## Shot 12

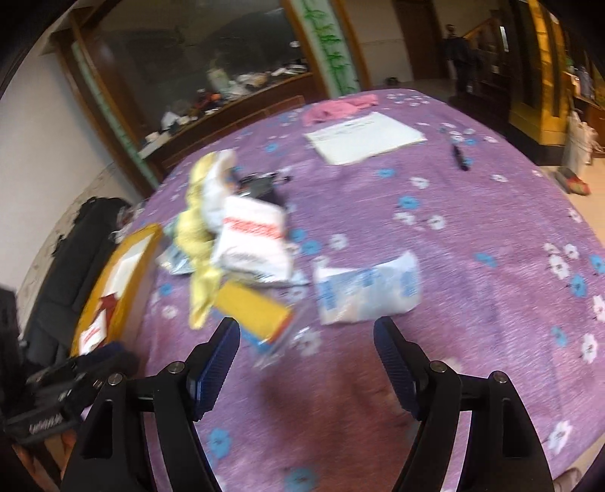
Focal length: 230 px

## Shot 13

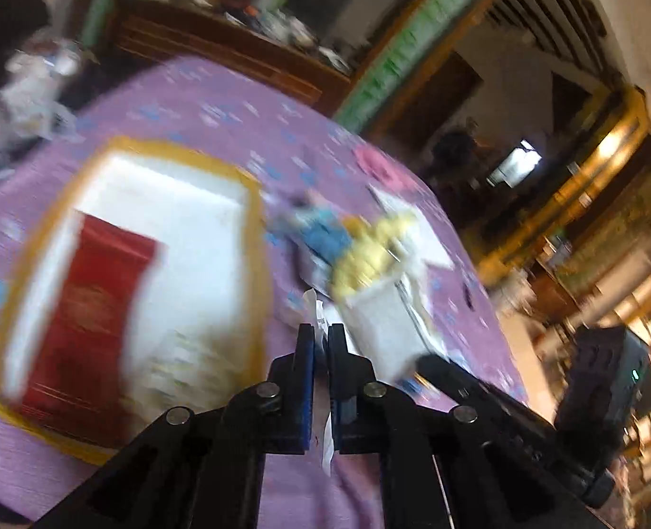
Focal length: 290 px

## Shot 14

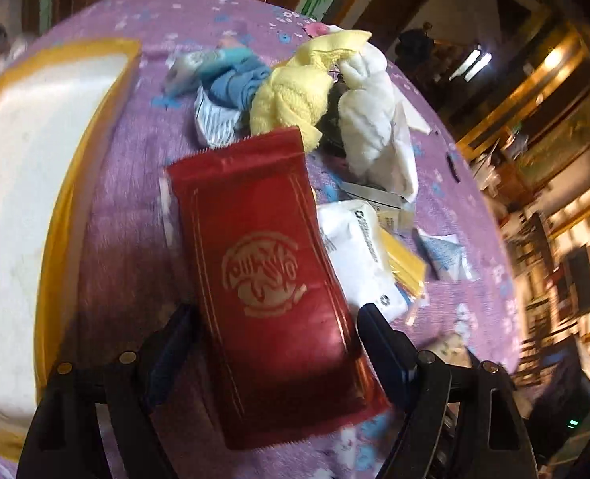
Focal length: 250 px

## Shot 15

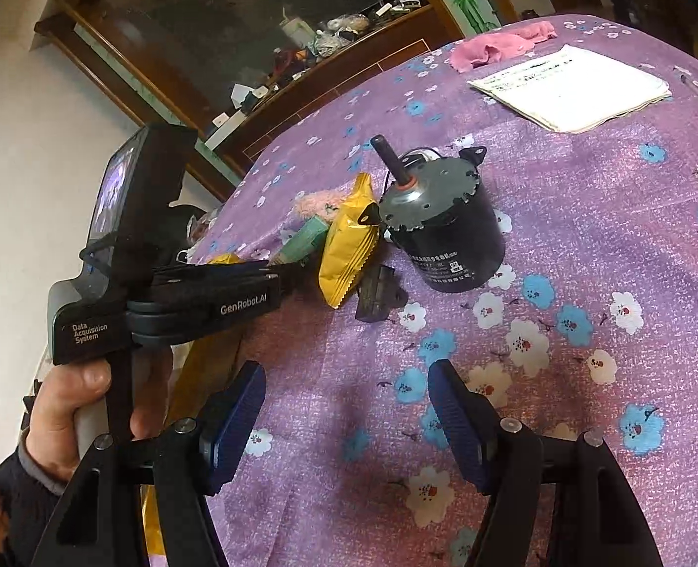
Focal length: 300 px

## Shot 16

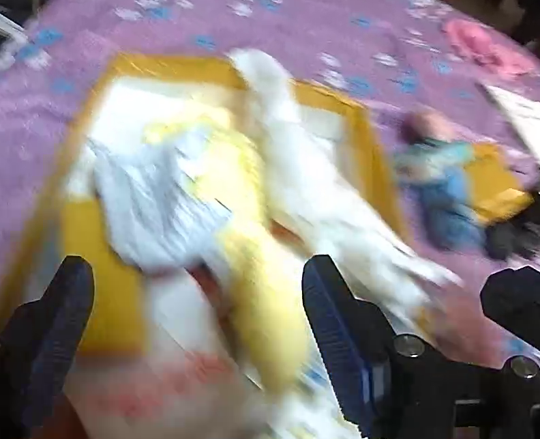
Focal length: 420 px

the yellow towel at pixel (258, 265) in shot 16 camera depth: 183mm.
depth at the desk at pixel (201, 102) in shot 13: 440mm.
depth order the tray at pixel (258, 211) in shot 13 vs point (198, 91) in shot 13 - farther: Point (198, 91) in shot 13.
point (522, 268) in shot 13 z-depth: 2161mm.
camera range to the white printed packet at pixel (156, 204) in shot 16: 176mm.
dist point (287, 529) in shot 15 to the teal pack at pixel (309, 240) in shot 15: 191mm.
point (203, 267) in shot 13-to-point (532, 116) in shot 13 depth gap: 3258mm.
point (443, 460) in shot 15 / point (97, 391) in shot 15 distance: 149mm.
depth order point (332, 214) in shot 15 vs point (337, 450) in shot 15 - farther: Point (332, 214) in shot 15.
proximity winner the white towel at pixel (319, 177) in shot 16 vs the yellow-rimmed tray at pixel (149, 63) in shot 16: The white towel.
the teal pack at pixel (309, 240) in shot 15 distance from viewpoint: 220mm.
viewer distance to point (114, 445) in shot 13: 120mm.
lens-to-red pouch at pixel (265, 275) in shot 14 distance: 102mm.
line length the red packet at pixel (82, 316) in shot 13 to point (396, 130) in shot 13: 4879mm.
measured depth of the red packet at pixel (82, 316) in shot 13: 145mm.
